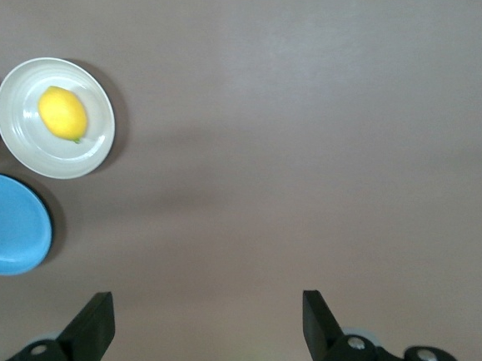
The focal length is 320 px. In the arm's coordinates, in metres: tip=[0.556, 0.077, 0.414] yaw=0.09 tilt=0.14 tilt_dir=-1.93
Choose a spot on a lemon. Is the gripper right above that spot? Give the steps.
Lemon: at (62, 112)
Spot straight below the gripper: (235, 156)
Error right in the image ≈ -0.259 m
Error up in the image ≈ 0.081 m
Image right, in the arm's axes = (cos(yaw), sin(yaw)) = (cos(0.09), sin(0.09)) = (0.996, 0.090)
Image up, in the arm's axes = (-sin(yaw), cos(yaw)) = (-0.090, 0.996)
Move = error right × image right + error up × image up = -0.259 × (0.996, 0.090) + 0.081 × (-0.090, 0.996) = (-0.265, 0.057) m
New position = tip + move = (0.556, 0.077) + (-0.265, 0.057) = (0.291, 0.134) m
Distance to move = √((-0.265)² + 0.057²) = 0.271 m
Lined up (within 0.02 m)? 0.271 ≥ 0.02, so no
